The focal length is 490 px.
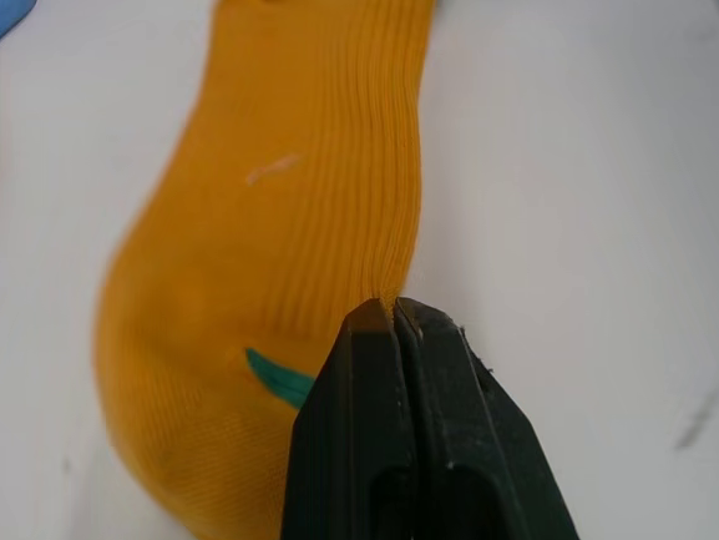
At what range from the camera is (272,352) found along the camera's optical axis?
0.108 m

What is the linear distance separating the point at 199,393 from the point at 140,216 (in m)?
0.069

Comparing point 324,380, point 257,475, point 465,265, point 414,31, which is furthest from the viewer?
point 414,31

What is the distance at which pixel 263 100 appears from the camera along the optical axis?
154 millimetres

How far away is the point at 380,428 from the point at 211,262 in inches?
2.95

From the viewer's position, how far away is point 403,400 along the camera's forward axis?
0.065 m

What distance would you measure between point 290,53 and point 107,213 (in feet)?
0.259

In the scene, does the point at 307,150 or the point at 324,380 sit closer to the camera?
the point at 324,380

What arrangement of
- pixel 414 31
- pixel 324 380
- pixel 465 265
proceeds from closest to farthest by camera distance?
pixel 324 380 < pixel 465 265 < pixel 414 31

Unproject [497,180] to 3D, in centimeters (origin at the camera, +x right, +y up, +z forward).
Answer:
(3.7, 2.4, 13.4)

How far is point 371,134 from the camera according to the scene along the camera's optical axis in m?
0.136

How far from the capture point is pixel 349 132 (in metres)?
0.137

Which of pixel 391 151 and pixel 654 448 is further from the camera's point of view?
pixel 391 151

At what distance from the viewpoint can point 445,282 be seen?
0.119 metres

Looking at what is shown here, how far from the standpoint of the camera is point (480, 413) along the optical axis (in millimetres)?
64

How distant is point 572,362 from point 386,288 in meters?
0.044

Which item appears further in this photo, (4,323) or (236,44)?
(236,44)

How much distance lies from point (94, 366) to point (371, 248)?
0.244ft

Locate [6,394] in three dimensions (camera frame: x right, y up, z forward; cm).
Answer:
(-8.9, -3.1, 12.0)

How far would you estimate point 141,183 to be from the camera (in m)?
0.156

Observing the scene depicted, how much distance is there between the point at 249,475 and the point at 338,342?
3.7cm

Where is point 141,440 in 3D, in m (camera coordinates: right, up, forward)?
(-0.046, -0.036, 0.101)

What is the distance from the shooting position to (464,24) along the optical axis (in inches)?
6.75
